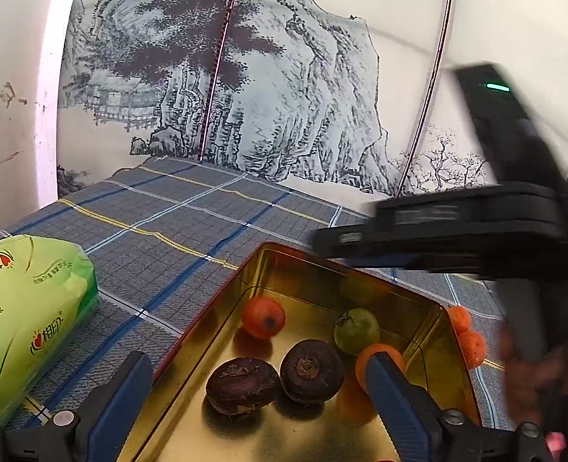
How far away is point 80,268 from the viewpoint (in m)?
0.168

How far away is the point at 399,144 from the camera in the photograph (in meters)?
0.667

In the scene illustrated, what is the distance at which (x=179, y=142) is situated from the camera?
69.7 centimetres

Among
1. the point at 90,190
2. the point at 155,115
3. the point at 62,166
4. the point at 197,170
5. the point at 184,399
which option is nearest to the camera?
the point at 184,399

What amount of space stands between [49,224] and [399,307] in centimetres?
38.2

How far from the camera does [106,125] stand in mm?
679

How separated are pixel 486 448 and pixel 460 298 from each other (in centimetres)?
37.9

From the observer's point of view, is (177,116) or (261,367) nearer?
(261,367)

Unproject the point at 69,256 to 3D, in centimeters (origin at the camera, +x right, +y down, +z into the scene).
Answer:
(-14.5, 1.2, 16.7)

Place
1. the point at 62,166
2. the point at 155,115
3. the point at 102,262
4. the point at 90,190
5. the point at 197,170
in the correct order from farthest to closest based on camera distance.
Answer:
the point at 62,166 > the point at 155,115 > the point at 197,170 > the point at 90,190 > the point at 102,262

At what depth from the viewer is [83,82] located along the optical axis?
2.051 ft

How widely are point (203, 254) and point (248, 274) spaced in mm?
93

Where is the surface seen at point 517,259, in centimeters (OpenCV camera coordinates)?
(9.0, 0.7, 9.0)

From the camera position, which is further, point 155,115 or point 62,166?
point 62,166

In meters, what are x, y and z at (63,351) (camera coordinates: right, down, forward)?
(-0.143, 0.074, 0.146)

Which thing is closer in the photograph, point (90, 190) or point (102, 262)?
point (102, 262)

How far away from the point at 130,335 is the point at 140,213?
215 millimetres

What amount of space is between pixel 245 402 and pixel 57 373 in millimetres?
119

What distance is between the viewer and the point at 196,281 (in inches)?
10.22

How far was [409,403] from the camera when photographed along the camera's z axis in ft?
0.255

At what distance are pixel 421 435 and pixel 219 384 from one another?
4.34 inches

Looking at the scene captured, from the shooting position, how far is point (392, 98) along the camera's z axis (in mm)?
626

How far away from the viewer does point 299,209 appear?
508mm
